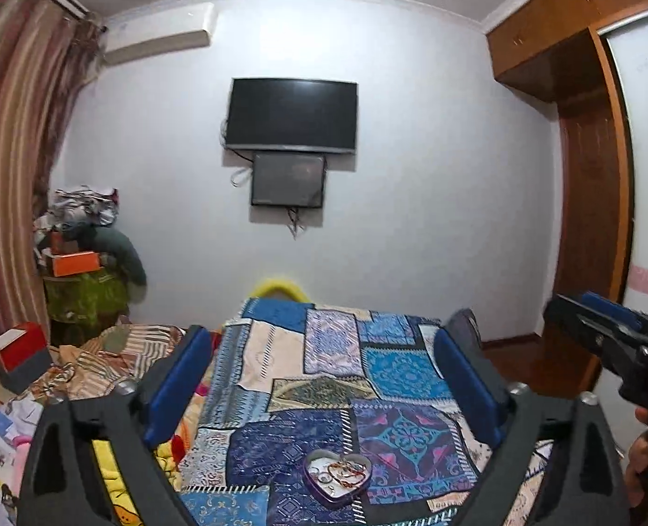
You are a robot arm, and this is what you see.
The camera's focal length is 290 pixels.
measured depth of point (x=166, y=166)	1.5 metres
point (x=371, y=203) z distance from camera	1.6 metres
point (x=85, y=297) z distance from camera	1.1 metres
